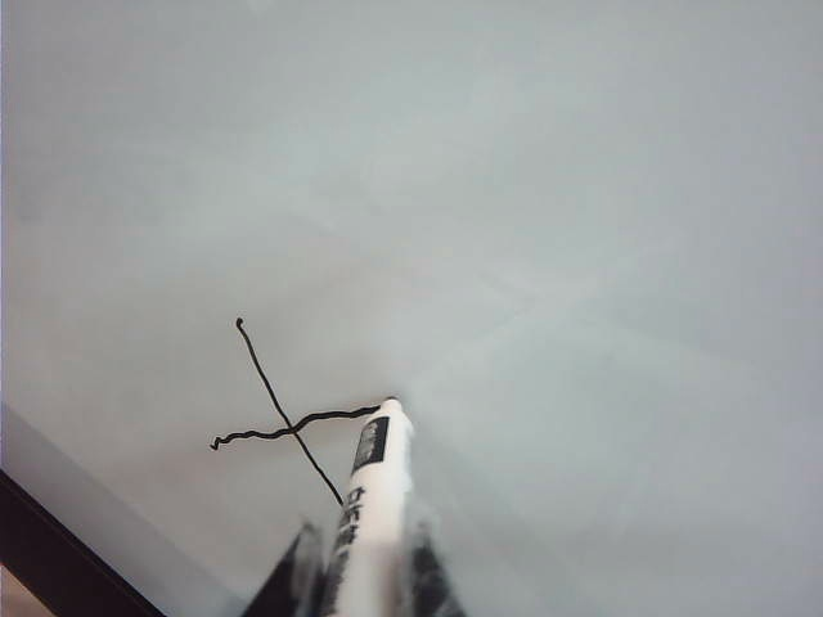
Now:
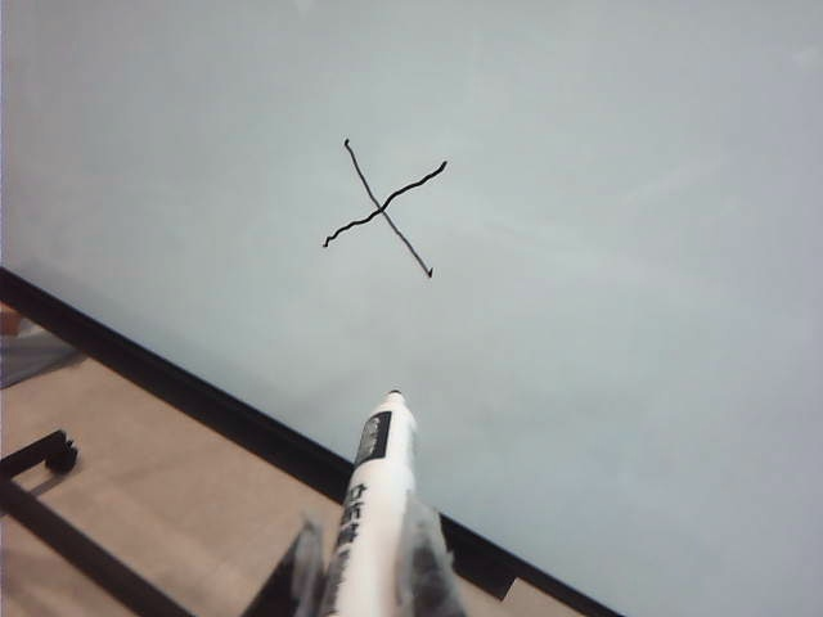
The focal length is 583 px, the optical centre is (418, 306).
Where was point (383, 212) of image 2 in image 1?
[296, 434]
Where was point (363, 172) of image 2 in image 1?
[263, 370]
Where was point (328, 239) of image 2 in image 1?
[218, 441]
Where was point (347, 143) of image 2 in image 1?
[241, 324]
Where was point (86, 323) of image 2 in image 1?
out of view
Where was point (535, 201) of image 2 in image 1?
[538, 505]
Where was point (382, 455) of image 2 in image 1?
moved
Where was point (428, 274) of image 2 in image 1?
hidden
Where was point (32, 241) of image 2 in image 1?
out of view
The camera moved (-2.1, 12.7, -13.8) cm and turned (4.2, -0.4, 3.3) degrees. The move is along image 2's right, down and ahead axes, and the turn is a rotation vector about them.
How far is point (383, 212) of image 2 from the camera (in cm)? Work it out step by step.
Same point in image 1: (296, 434)
Lens distortion: small
With the camera's turn undone = (296, 434) rotated by (-4.2, 0.4, -3.3) degrees = (307, 486)
Parallax in y = 486 - 212 = 274 px
Pixels from centre = 486 - 306 = 180 px
Depth = (focal length · move down - pixels from centre · move ahead) / parallax = (583 · 12.7 - 180 · (-13.8)) / 274 = (7404.1 - (-2484)) / 274 = 9888.1 / 274 = 36.1 cm
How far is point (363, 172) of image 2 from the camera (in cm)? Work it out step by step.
Same point in image 1: (263, 370)
Lens distortion: small
With the camera's turn undone = (263, 370) rotated by (-4.2, 0.4, -3.3) degrees = (271, 422)
Parallax in y = 422 - 172 = 250 px
Pixels from centre = 422 - 306 = 116 px
Depth = (focal length · move down - pixels from centre · move ahead) / parallax = (583 · 12.7 - 116 · (-13.8)) / 250 = (7404.1 - (-1600.8)) / 250 = 9004.9 / 250 = 36.0 cm
